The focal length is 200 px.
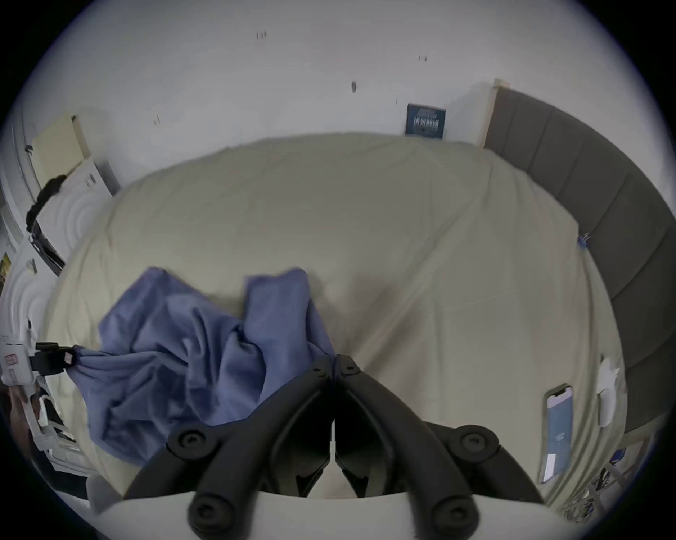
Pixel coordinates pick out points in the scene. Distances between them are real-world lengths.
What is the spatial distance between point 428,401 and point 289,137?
2.982ft

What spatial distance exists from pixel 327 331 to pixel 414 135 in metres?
0.916

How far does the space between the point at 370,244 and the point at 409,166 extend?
29.3 centimetres

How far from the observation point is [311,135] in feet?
2.303

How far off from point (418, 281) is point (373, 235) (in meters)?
0.097

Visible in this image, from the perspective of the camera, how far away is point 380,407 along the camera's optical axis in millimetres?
62

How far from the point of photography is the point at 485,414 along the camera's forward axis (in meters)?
0.149

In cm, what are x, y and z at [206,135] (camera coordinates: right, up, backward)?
(-62.6, 64.9, -70.4)

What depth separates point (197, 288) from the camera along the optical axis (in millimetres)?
256

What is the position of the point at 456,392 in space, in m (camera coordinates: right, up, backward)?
(0.129, -0.132, -0.170)

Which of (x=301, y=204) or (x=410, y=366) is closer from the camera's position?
(x=410, y=366)

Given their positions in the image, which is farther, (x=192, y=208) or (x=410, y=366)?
(x=192, y=208)

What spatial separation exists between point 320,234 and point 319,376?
245 millimetres

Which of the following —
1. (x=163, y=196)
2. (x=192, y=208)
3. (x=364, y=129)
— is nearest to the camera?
(x=192, y=208)

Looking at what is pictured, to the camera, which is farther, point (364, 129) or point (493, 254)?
point (364, 129)

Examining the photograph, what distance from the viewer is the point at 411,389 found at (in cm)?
17.9

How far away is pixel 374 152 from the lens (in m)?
0.506

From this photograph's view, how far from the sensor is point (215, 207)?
0.383m

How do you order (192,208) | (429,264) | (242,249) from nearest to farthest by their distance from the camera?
1. (429,264)
2. (242,249)
3. (192,208)

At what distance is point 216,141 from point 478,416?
1217mm

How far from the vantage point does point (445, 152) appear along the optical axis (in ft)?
1.716

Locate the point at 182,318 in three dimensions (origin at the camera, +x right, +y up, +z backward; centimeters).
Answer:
(-19.0, -5.9, -19.8)

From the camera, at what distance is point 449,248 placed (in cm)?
27.5
